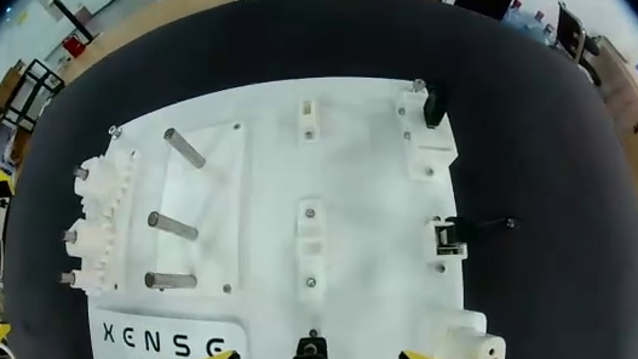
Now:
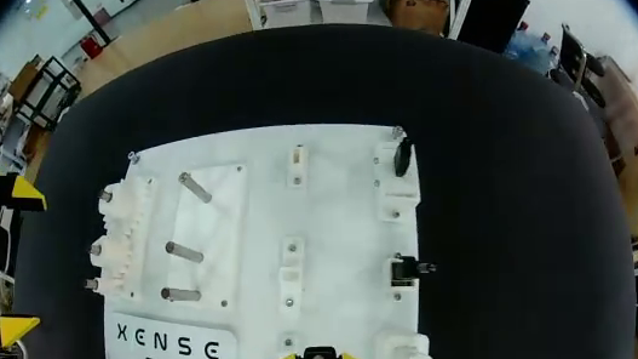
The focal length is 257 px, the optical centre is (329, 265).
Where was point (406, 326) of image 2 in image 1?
[451, 304]
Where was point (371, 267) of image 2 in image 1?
[406, 234]
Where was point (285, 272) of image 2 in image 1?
[303, 244]
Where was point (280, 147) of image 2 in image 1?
[284, 101]
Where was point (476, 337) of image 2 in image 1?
[519, 312]
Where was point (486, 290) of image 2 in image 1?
[526, 259]
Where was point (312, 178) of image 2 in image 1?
[327, 133]
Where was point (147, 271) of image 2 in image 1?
[131, 256]
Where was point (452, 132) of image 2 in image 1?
[474, 90]
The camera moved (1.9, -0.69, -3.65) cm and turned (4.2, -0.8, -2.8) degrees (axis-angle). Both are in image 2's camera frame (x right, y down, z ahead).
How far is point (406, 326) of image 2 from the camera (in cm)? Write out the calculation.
In image 1: (451, 304)
Lens distortion: too large to triangulate
Depth ≈ 17.7 cm
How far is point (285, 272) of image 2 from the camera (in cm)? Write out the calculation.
In image 1: (303, 244)
Lens distortion: small
Without the rotation = (303, 244) rotated by (-4.2, 0.8, 2.8) degrees = (307, 262)
Disparity in x = 307 - 285 = 22 px
Pixels from centre = 307 - 329 = -22 px
Depth = (focal length × move right - pixels from centre × move ahead) / disparity = (257 × 1.9 - (-22) × (-3.65)) / 22 = (488.3 - 80.3) / 22 = 408 / 22 = 18.5 cm
